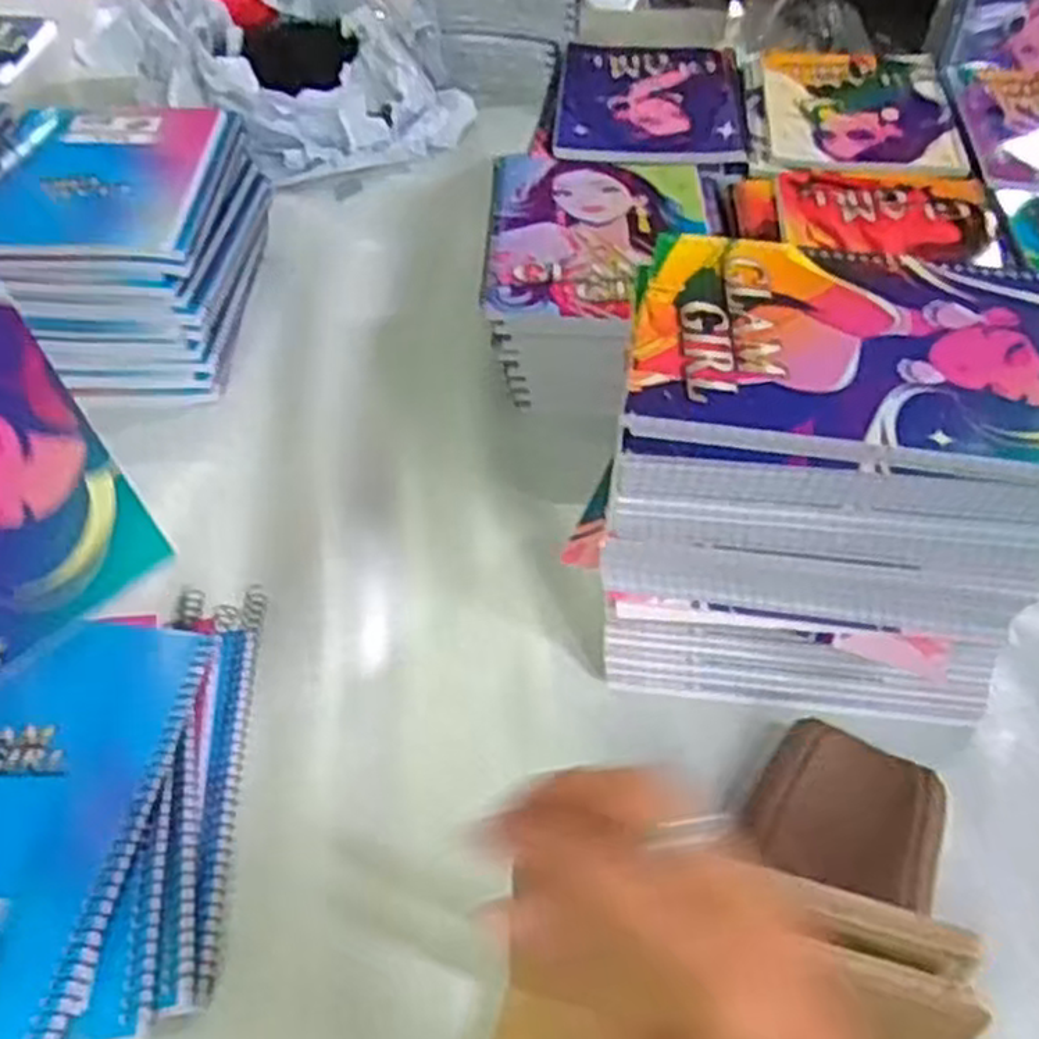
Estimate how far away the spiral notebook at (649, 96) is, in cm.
79.2
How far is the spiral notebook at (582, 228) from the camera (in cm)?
66.1
